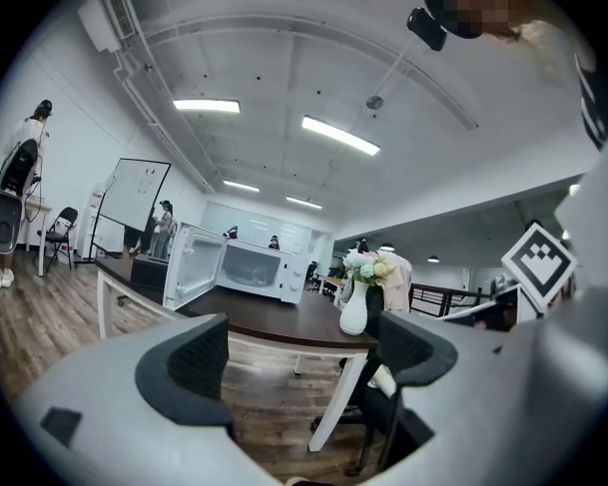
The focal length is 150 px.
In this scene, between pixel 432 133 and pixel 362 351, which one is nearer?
pixel 362 351

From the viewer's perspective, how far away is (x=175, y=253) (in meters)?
0.330

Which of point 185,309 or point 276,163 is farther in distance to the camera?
point 276,163

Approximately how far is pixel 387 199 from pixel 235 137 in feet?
14.360

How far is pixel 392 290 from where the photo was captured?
820 mm

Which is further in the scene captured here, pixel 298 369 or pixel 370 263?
pixel 298 369

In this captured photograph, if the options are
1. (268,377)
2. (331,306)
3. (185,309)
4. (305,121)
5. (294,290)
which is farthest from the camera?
(305,121)

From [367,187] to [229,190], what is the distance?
16.850 ft

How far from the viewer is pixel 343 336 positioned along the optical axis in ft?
1.561

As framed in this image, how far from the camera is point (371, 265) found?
0.487 meters

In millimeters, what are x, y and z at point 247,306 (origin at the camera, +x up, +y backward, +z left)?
(-255, -559, 228)

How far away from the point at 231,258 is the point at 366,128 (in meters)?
3.287

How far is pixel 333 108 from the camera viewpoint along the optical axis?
2178mm

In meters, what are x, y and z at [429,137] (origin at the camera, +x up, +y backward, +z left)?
(2.049, -2.003, -2.413)

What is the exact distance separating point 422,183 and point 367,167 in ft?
5.404

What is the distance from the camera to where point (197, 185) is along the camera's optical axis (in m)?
4.571

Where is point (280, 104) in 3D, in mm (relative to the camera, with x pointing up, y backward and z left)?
(2731, -2319, 494)

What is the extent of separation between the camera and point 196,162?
12.152 feet

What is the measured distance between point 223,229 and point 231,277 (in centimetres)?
522.6

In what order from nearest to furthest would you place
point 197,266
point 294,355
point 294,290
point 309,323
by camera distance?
point 197,266 → point 309,323 → point 294,290 → point 294,355

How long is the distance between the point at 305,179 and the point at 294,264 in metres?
4.845

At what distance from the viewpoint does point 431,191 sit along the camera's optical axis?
2109 mm

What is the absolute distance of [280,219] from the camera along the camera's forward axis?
566.6cm
